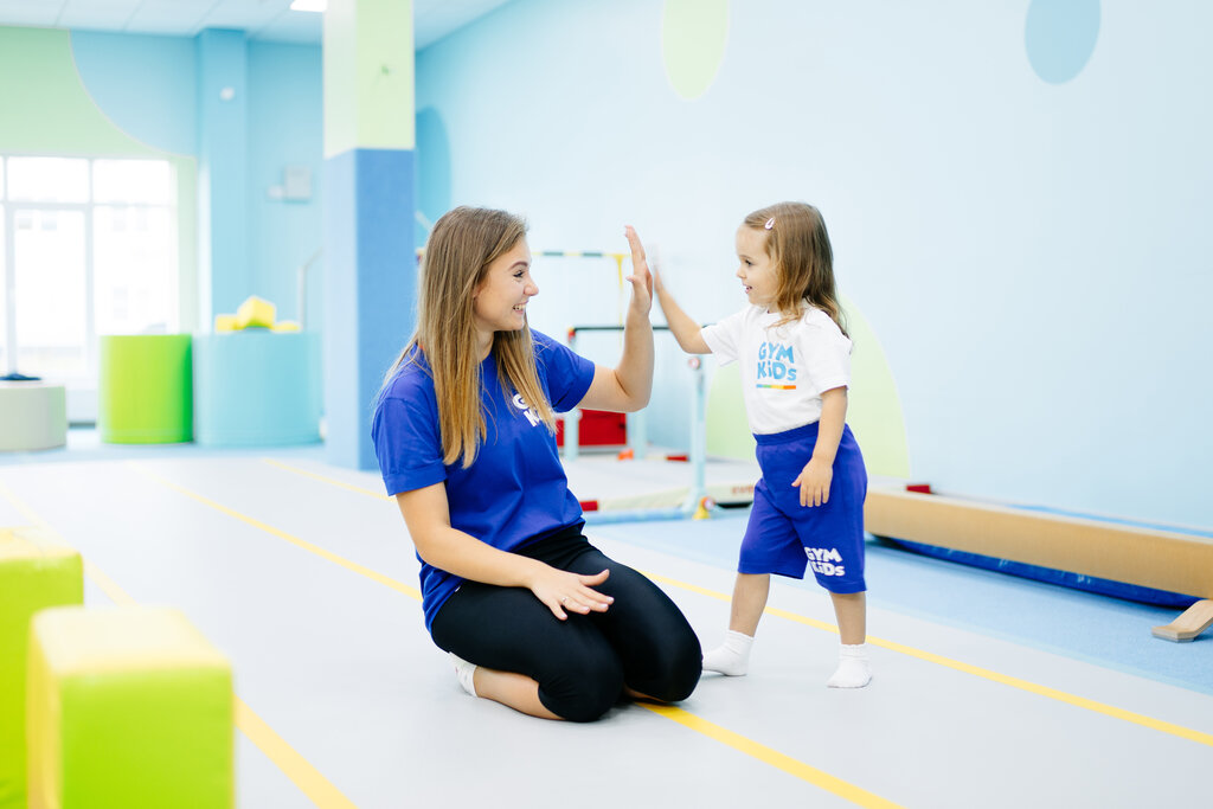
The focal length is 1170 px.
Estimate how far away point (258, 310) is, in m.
8.180
